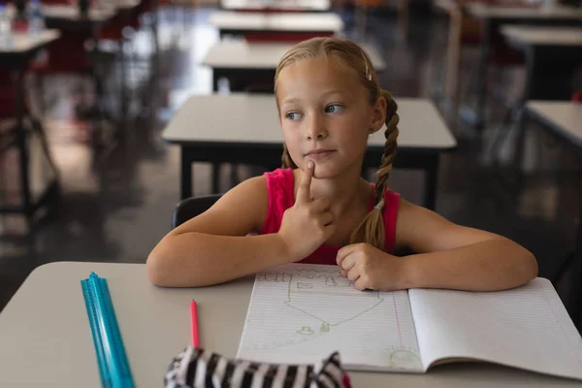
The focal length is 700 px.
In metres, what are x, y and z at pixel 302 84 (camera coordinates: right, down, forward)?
(0.02, -0.17, 1.11)

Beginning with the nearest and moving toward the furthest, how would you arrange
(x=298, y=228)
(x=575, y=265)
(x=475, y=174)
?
(x=298, y=228) → (x=575, y=265) → (x=475, y=174)

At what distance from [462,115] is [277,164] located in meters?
3.59

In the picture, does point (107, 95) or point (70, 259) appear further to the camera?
point (107, 95)

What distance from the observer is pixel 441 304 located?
98cm

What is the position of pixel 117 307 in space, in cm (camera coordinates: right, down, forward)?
(-24, 16, 97)

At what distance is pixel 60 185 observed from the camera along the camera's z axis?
12.0 ft

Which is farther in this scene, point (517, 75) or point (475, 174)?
point (517, 75)

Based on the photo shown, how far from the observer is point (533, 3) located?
6570mm

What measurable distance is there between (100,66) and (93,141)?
1727 millimetres

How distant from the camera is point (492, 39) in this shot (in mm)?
5027

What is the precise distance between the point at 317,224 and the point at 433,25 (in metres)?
10.1

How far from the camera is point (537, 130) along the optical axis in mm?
4949

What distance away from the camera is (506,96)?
6.16 m

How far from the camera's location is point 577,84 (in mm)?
6523

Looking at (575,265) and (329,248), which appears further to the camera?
(575,265)

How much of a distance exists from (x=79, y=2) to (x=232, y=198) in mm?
4049

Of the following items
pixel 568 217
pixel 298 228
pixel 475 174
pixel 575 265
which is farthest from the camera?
pixel 475 174

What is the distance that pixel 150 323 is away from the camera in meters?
0.93

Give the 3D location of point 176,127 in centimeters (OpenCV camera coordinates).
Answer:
(-35, -20, 214)

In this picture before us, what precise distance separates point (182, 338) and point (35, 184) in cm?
298

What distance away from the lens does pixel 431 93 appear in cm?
613

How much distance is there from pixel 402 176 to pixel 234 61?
1.32 m
